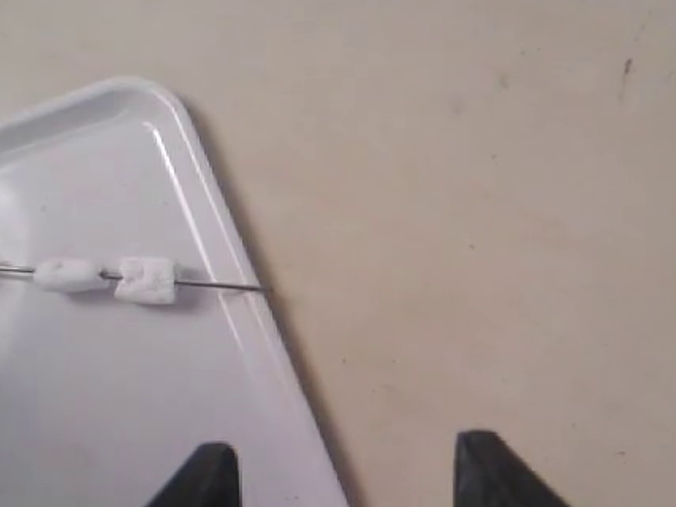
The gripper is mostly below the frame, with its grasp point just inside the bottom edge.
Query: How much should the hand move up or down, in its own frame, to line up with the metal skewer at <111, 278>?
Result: Down 48 mm
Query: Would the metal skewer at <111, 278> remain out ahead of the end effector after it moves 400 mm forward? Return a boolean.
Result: False
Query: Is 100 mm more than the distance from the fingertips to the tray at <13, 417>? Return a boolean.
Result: False
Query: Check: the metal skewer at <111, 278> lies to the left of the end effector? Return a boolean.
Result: True
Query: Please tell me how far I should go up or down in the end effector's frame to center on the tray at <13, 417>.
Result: Down 100 mm
